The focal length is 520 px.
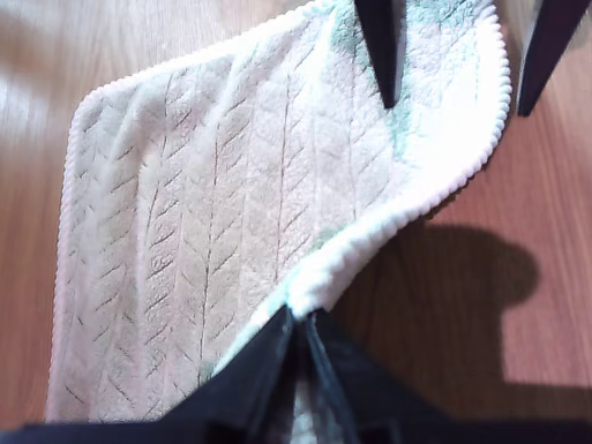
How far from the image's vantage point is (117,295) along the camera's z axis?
12.15 inches

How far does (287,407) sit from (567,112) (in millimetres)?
181

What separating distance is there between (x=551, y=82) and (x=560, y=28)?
0.118 metres

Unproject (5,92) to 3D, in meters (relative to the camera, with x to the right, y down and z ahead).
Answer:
(-0.227, -0.101, 0.402)

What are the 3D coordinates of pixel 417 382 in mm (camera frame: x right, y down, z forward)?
(51, 68, 225)

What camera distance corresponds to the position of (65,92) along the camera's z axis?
1.218ft

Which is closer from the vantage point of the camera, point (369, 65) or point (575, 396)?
point (575, 396)

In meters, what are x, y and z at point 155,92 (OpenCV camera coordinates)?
(-0.089, -0.082, 0.326)

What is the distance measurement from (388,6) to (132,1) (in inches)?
11.26

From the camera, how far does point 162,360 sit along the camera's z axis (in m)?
0.285

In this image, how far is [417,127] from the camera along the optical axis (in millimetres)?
242

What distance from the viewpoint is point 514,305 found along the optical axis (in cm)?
21.5

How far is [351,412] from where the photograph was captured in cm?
8.2

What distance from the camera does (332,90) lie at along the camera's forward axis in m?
0.267

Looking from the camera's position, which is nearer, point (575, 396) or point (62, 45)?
point (575, 396)

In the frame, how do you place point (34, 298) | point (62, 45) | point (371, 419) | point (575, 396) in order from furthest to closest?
1. point (62, 45)
2. point (34, 298)
3. point (575, 396)
4. point (371, 419)

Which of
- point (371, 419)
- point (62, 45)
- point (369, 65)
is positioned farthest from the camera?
point (62, 45)

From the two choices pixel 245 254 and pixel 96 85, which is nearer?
pixel 245 254

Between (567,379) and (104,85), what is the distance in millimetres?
317

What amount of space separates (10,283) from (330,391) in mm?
327

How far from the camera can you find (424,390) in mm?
223

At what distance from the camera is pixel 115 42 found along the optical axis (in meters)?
0.359
